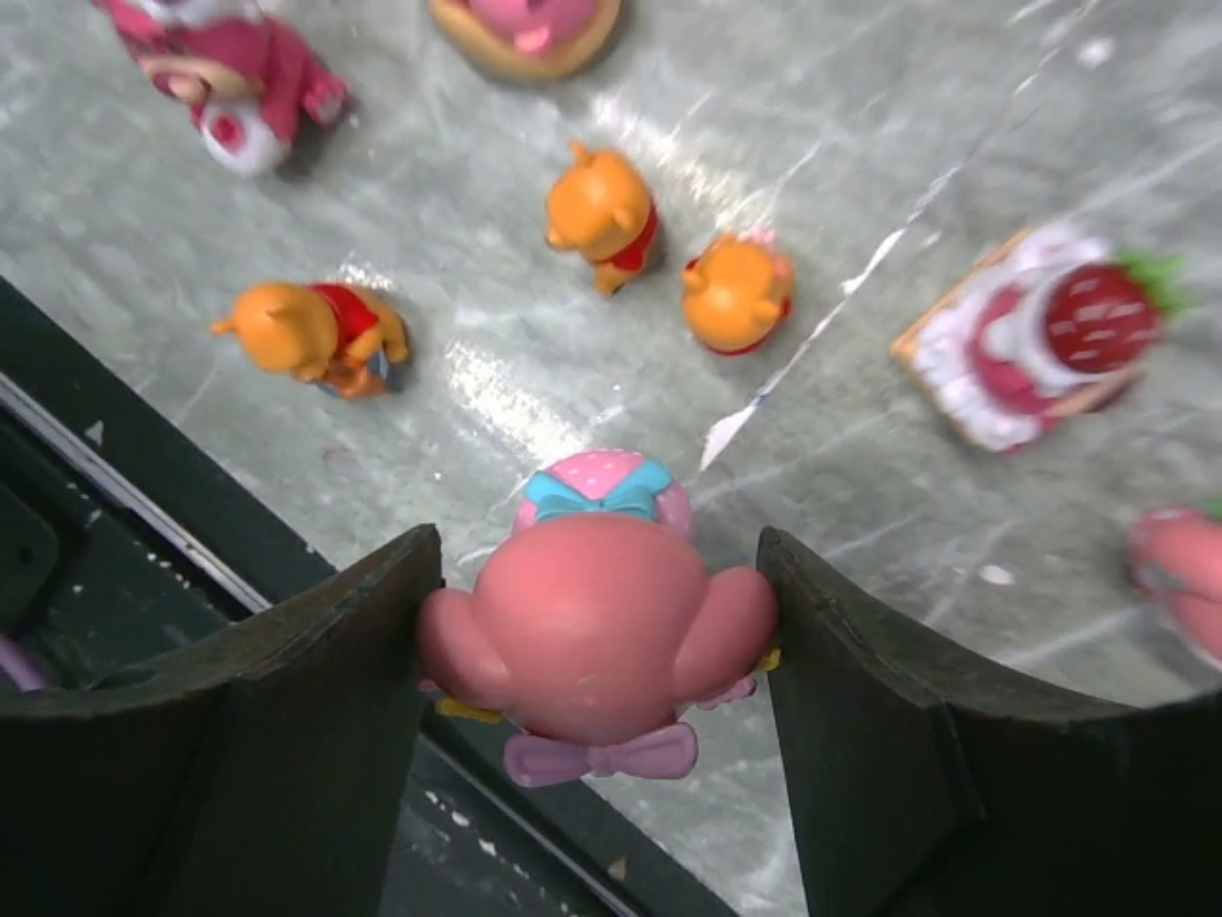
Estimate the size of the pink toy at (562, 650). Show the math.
True size ≈ 5.7 cm
Opposite edges: (421, 658), (776, 638)
Size in pixels = √((776 − 421)² + (658 − 638)²) = 356 px
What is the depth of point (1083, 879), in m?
0.05
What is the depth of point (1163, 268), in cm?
14.0
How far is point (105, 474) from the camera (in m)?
0.26
